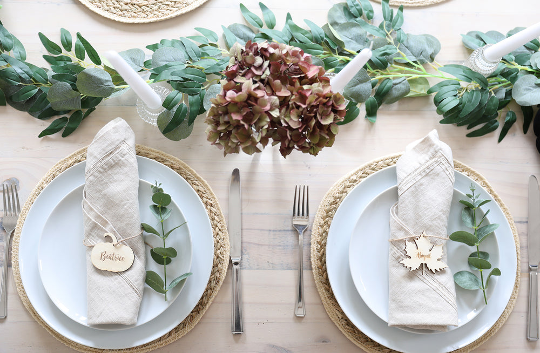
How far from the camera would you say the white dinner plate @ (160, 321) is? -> 67.1 centimetres
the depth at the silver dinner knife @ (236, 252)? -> 69.2 centimetres
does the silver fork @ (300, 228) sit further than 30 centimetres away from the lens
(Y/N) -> Y
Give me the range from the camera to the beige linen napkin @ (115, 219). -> 64.3 centimetres
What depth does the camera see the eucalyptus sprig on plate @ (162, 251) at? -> 63.8 centimetres
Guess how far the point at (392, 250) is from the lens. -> 66.2 centimetres
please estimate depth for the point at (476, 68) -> 71.6 centimetres
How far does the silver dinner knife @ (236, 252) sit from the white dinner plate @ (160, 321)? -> 14.1 centimetres
